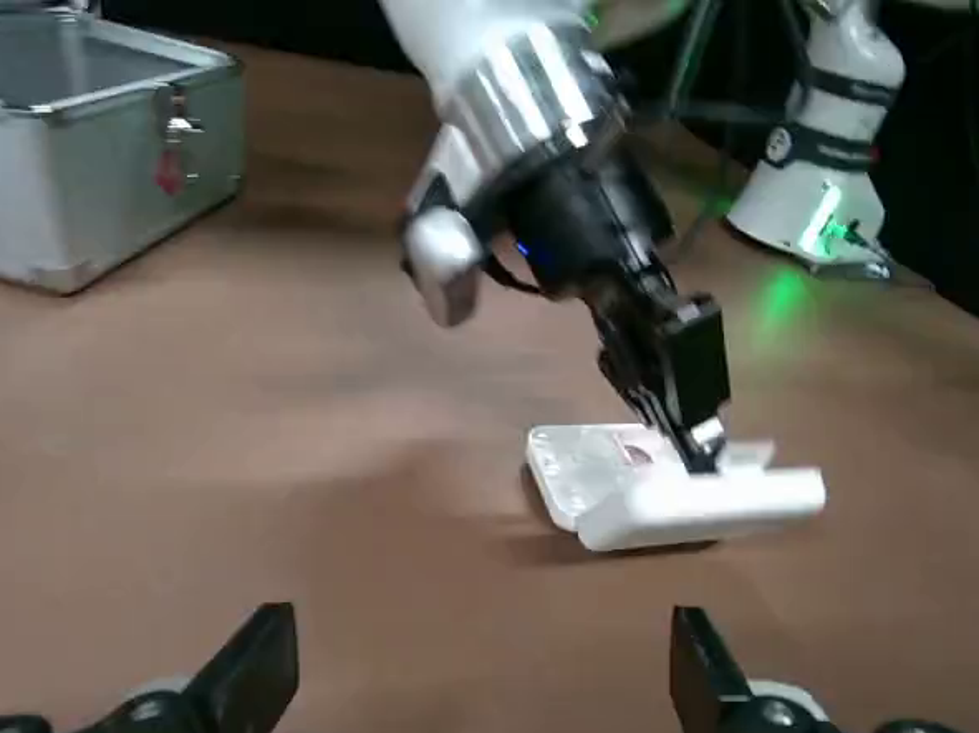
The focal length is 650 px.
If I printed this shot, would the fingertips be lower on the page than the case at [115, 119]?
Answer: yes
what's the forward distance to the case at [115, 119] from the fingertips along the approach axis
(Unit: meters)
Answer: 0.282
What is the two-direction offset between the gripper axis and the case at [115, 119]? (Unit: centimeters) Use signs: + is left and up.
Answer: (26.1, 20.3)
